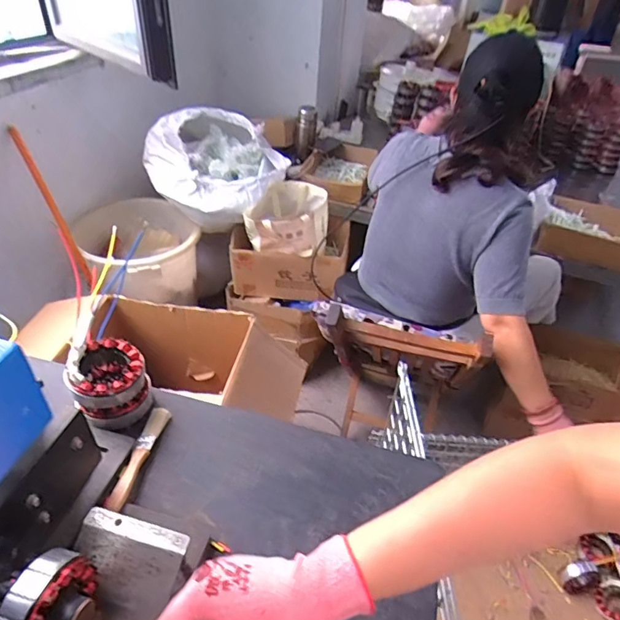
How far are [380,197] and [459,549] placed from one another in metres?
0.848

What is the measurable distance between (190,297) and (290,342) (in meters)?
0.374

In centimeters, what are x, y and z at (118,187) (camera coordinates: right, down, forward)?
(-66.2, -42.3, 159.9)

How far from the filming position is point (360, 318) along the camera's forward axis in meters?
1.097

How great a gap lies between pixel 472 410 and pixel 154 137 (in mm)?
1367

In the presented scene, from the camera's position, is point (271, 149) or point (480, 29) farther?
point (480, 29)

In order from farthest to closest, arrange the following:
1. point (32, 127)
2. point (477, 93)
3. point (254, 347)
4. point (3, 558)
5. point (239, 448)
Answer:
point (32, 127)
point (254, 347)
point (477, 93)
point (239, 448)
point (3, 558)

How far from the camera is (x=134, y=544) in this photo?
1.379 ft

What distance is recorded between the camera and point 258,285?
5.031 feet

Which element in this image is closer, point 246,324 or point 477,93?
point 477,93

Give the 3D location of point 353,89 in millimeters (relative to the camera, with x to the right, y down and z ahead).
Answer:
(208, -1060, 2232)

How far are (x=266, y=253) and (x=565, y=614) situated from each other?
3.871ft

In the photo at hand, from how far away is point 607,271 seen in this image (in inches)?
52.60

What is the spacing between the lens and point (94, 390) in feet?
1.763

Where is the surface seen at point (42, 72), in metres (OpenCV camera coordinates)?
(-0.748, -0.664, 1.295)

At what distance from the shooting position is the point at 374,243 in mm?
1122

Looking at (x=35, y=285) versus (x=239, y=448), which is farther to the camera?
(x=35, y=285)

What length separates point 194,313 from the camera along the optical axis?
47.08 inches

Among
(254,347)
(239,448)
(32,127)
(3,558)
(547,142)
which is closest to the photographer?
(3,558)

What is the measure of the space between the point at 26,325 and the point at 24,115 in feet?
1.935

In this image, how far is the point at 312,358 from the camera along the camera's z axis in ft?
5.121

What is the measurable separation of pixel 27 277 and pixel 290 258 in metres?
0.762

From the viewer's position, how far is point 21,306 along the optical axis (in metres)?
1.328
